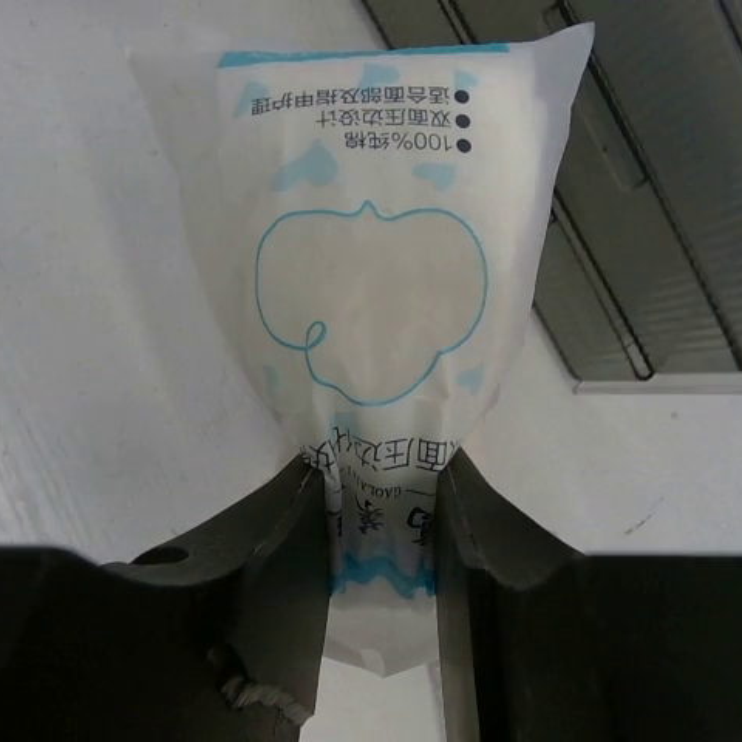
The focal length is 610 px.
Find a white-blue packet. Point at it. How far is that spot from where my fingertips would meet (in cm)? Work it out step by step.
Where the fingertips would meet: at (386, 447), depth ~ 14.9 cm
White-blue packet: at (381, 311), depth ~ 11.4 cm
Forward = object depth - fingertip depth = 11.4 - 14.9 = -3.5 cm
Right of the fingertips ~ 0.1 cm
Down from the fingertips ~ -2.9 cm
Distance = sqrt(forward**2 + right**2 + down**2) = sqrt((-3.5)**2 + 0.1**2 + (-2.9)**2) = 4.5 cm
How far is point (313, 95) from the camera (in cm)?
11.4
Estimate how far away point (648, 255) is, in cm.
23.7
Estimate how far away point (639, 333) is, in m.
0.263
